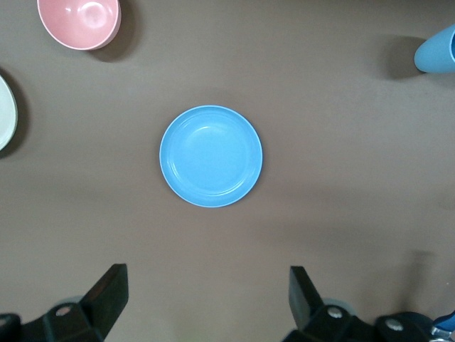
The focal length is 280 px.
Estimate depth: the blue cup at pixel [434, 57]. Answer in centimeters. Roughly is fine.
Around 45 cm
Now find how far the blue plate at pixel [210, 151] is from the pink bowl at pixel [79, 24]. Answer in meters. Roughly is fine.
Around 0.33 m
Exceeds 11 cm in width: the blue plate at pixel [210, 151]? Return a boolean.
True
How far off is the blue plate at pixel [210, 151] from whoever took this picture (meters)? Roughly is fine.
Around 0.55 m
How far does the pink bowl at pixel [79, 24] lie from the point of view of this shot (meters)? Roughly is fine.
Around 0.50 m
